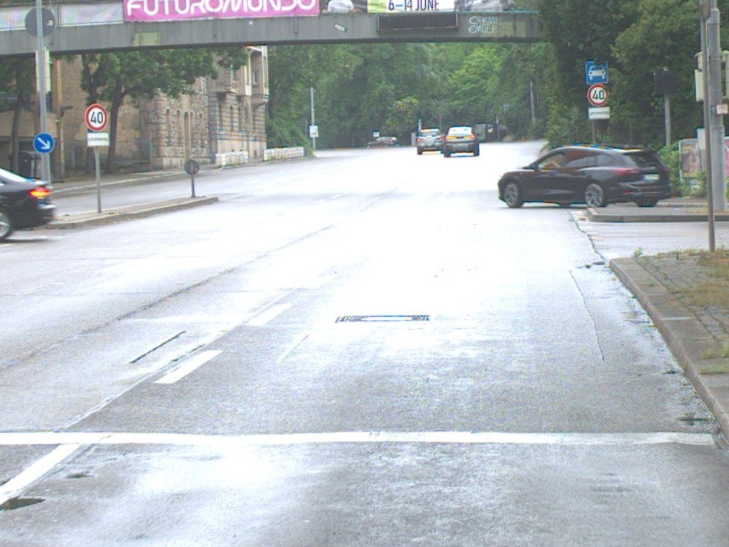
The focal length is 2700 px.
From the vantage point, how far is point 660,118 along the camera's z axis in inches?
2808

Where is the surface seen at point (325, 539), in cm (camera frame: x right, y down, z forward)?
(-15, 101, 1037)

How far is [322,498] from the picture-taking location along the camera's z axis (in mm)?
11921

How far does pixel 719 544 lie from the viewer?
10.4 m

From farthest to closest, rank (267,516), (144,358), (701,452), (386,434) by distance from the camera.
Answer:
(144,358) > (386,434) > (701,452) > (267,516)

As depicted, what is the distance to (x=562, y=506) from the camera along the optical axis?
11502mm

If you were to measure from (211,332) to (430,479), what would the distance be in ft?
32.9

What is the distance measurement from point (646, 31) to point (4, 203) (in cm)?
2832

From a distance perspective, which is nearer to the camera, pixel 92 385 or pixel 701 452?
pixel 701 452

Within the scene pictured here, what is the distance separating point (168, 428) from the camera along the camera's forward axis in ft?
48.2

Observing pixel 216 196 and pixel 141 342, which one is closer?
pixel 141 342

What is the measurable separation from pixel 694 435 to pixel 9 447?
3.55 m

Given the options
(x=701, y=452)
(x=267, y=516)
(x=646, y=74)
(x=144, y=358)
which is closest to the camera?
(x=267, y=516)

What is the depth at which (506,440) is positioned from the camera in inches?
543

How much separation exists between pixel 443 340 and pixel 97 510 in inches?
386

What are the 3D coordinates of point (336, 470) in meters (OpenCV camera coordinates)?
(-0.13, 0.91, 12.66)

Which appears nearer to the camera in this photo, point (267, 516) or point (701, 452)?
point (267, 516)

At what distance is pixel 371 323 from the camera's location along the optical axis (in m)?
22.9

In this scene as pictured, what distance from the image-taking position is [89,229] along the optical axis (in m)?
46.8

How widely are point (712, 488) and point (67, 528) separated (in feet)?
9.67

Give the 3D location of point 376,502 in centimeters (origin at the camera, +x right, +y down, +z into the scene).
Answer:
(5, 97, 1157)

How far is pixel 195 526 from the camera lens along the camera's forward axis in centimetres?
1081

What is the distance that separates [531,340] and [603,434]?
663 centimetres
